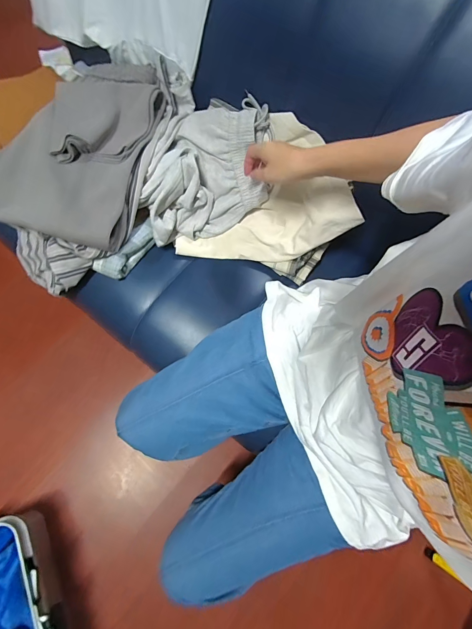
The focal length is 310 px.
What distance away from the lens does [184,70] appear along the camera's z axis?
2.029 feet

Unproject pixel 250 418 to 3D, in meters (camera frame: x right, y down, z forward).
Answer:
(0.022, 0.168, 0.505)

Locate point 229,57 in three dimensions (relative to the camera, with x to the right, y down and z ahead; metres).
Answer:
(-0.014, -0.493, 0.568)

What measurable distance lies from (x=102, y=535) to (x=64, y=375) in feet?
1.557

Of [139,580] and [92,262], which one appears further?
[139,580]

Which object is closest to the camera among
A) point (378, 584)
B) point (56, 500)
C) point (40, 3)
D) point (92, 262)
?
point (92, 262)

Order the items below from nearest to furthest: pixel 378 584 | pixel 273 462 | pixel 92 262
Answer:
pixel 273 462 < pixel 92 262 < pixel 378 584

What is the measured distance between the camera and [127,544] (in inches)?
34.05

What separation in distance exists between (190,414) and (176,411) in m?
0.023

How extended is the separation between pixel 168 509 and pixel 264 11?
3.821 ft

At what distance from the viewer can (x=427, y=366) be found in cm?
23.7

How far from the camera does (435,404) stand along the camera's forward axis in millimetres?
237

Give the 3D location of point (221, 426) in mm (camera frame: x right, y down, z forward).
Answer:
(-26, 181, 504)

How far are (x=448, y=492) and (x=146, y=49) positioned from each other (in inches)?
35.13

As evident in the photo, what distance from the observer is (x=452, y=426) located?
22.7 cm

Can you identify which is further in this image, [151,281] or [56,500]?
[56,500]

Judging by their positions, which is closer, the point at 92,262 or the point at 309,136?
the point at 309,136

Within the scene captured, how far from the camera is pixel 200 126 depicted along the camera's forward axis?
610mm

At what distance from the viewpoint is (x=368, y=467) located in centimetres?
38.8

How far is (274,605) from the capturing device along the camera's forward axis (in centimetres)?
97.4

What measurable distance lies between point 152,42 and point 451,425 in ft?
2.734

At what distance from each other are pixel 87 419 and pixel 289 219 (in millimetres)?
835

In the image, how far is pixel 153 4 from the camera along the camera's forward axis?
1.882ft
